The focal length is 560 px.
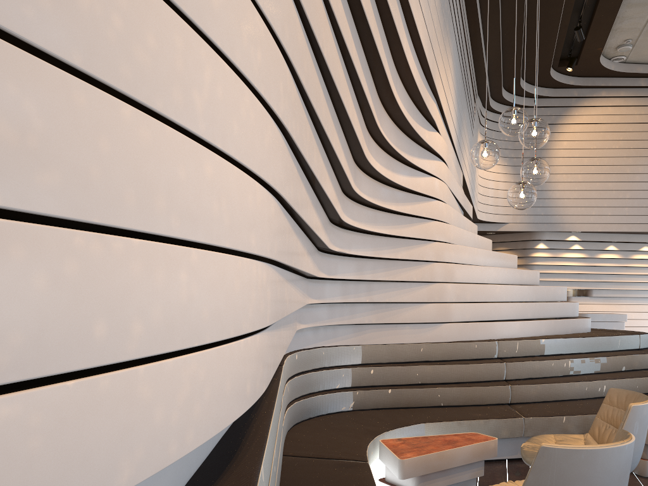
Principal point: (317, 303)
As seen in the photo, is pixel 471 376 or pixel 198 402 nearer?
pixel 198 402

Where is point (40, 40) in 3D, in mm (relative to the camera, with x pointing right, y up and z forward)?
(-301, 285, 605)

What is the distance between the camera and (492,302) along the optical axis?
19.9ft

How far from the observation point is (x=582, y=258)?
12923 millimetres

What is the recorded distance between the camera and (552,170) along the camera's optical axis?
482 inches

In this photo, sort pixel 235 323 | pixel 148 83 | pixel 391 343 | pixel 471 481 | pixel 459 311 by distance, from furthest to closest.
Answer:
pixel 459 311, pixel 391 343, pixel 471 481, pixel 235 323, pixel 148 83

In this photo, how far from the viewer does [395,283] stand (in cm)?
470

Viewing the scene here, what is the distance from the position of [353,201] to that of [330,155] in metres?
1.24

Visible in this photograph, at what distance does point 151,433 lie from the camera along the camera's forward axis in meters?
0.82

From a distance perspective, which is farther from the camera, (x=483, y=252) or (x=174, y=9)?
(x=483, y=252)

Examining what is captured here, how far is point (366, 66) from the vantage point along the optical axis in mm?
2796

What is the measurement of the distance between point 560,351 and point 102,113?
5.64 meters

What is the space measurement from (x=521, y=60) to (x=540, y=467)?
9841 mm

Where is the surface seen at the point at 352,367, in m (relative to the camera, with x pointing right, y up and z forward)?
(0.28, -0.53, 4.58)

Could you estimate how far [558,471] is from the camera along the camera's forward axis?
2.23 m

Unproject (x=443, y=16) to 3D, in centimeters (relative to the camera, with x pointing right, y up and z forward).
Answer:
(103, 234, 455)

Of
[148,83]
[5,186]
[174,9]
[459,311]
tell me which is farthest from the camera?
[459,311]

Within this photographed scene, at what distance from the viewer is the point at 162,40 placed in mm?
830

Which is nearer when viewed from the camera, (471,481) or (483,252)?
(471,481)

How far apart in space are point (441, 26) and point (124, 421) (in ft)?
14.7

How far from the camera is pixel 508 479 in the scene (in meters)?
4.08

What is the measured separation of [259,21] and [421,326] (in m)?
3.90

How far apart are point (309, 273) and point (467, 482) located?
6.23ft
